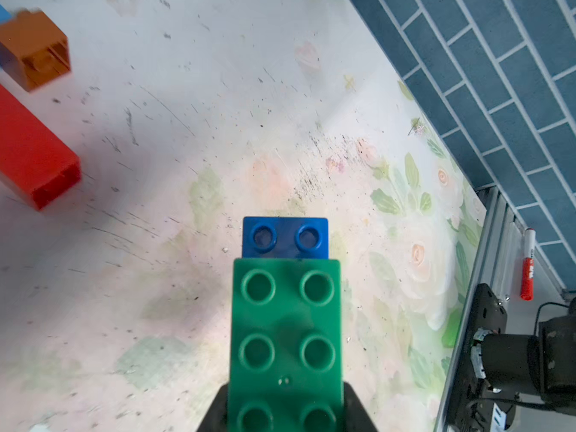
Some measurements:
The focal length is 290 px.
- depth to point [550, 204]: 51.2 centimetres
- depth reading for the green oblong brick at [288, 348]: 7.7 centimetres
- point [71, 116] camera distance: 19.6 centimetres
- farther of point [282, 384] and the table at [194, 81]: The table at [194, 81]
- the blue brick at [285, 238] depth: 9.3 centimetres
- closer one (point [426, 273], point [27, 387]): Point [27, 387]
